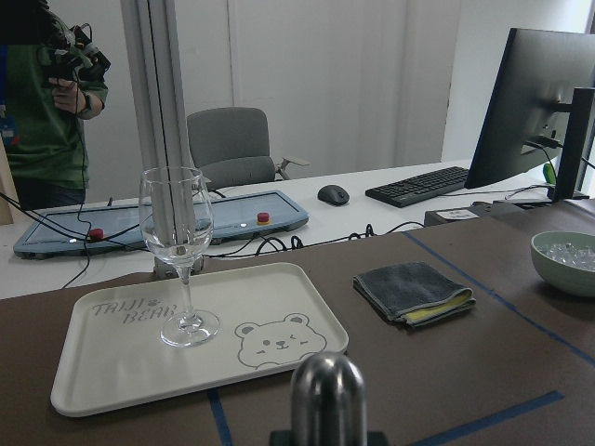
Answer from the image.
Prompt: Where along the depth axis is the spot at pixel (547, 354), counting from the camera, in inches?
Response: 19

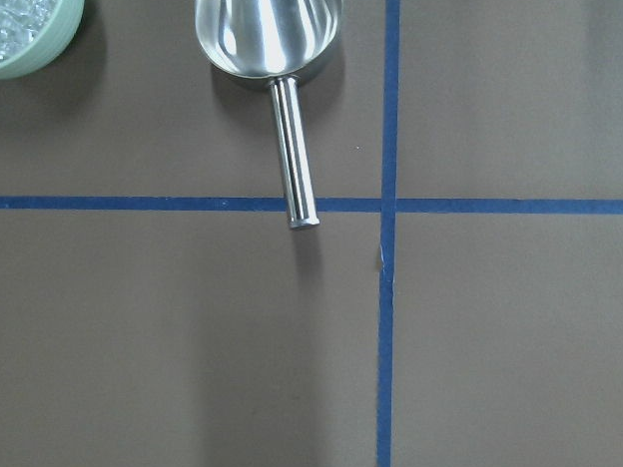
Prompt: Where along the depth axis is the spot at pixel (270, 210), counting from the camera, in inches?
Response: 13

